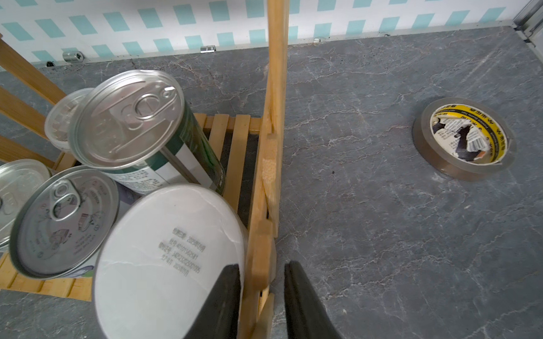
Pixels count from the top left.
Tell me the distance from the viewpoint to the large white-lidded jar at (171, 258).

About 4.7 inches.

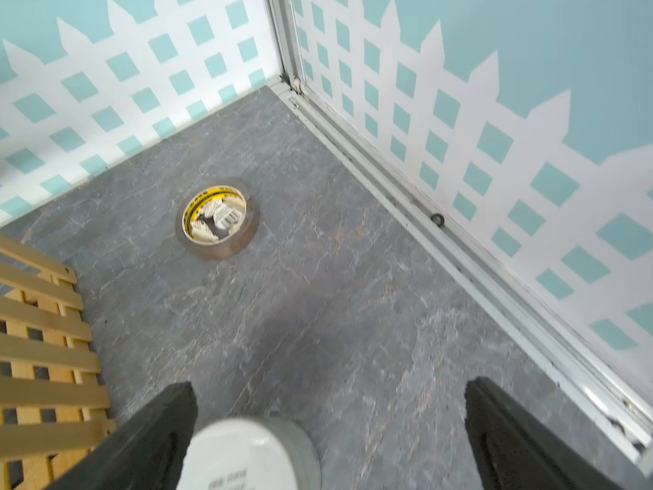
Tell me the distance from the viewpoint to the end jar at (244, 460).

About 6.8 inches.

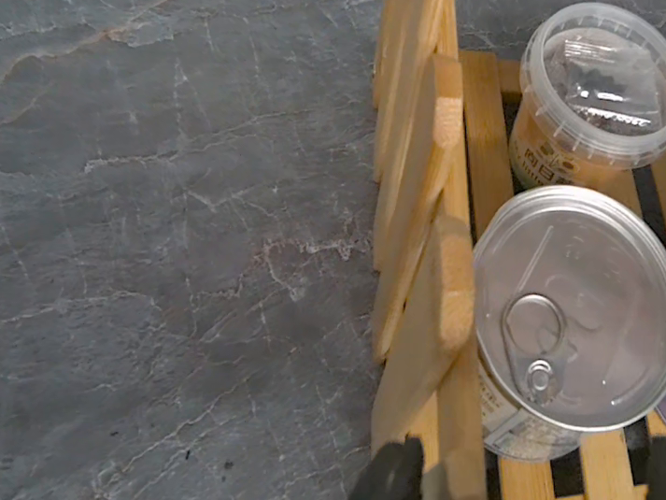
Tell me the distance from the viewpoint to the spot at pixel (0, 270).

About 11.3 inches.

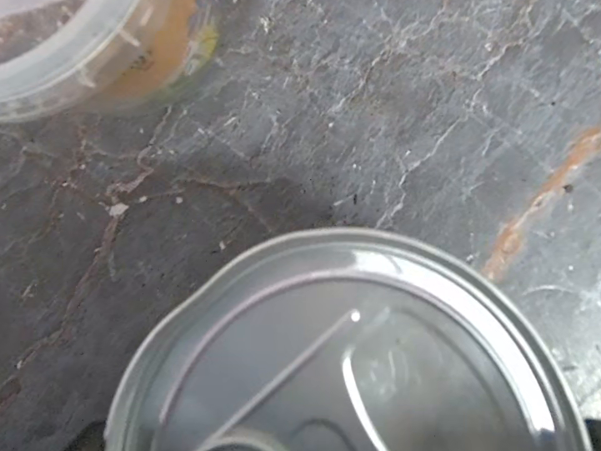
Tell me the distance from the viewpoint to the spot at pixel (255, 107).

About 6.1 inches.

